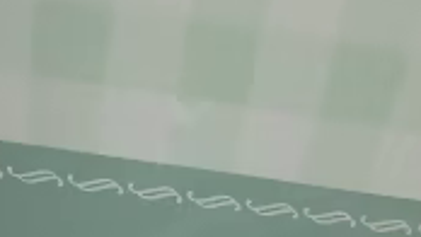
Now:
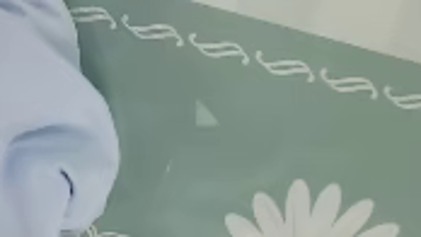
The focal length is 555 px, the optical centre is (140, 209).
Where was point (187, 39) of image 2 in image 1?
[129, 185]
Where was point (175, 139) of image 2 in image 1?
out of view
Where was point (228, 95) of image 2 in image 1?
[170, 225]
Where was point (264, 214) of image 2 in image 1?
out of view
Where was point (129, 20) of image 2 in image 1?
[77, 175]
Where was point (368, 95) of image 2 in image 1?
[289, 214]
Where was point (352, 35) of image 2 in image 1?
[267, 169]
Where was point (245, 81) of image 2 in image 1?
[183, 212]
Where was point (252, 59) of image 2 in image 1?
[186, 195]
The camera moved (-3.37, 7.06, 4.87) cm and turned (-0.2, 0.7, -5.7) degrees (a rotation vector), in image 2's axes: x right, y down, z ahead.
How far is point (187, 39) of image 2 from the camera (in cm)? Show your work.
Same point in image 1: (129, 185)
Lens distortion: small
Without the rotation = (129, 185) rotated by (0.2, -0.7, 5.7) degrees = (125, 182)
Parallax in y = 182 - 39 = 143 px
Pixels from centre = 182 - 209 = -27 px
Depth = (focal length * move down - pixels from centre * move ahead) / parallax = (555 * 7.06 - (-27) * 4.87) / 143 = (3918.3 - (-131.49)) / 143 = 4049.79 / 143 = 28.3 cm
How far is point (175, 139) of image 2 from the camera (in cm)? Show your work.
Same point in image 1: out of view, so can't triangulate
Depth by eye ~ 30.4 cm
